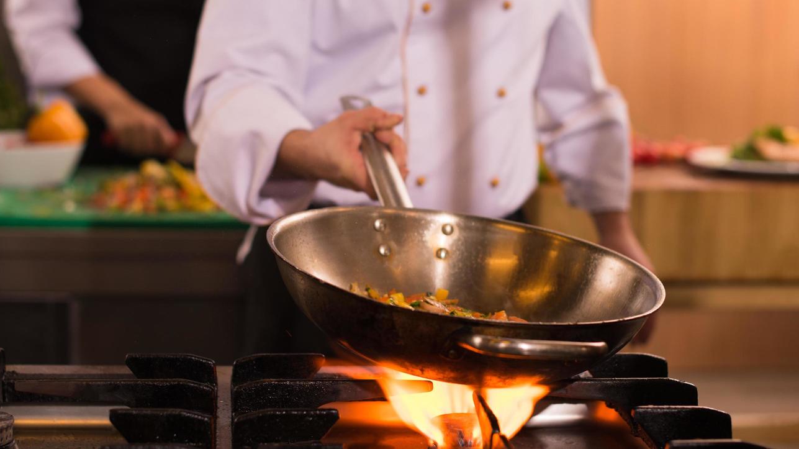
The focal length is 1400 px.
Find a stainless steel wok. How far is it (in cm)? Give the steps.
Position in the image: (474, 272)
Edge pixels: (271, 244), (643, 324)
Size in pixels = sqrt((643 - 271)^2 + (324 - 244)^2) = 381 px
Real size ≈ 35.7 cm
Distance = focal length * real size / size in pixels = 1400 * 35.7 / 381 = 131.2 cm
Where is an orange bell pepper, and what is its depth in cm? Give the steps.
Position in the image: (57, 125)
Edge pixels: (26, 128), (83, 121)
Size in pixels = sqrt((83 - 26)^2 + (128 - 121)^2) = 57 px
Real size ≈ 8.9 cm
Distance = focal length * real size / size in pixels = 1400 * 8.9 / 57 = 218.6 cm
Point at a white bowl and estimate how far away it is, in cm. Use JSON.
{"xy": [12, 161], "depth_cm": 212.0}
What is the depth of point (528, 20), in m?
1.676
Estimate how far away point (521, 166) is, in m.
1.692
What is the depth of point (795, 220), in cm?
232.1
